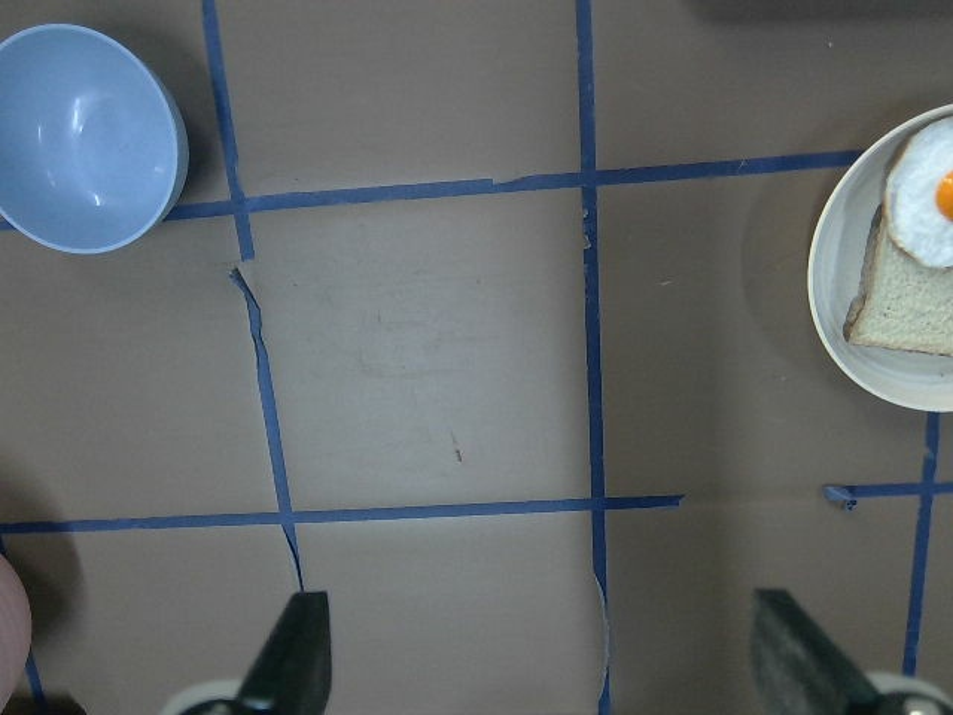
how far is the bread off the gripper centerline, left or right?
261 mm right
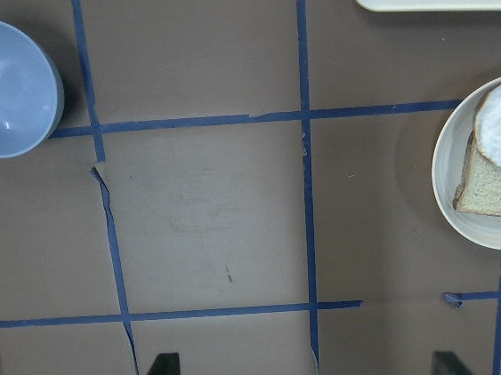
how far is the plate at (x=490, y=231) off the gripper centerline, left or right?
246 mm right
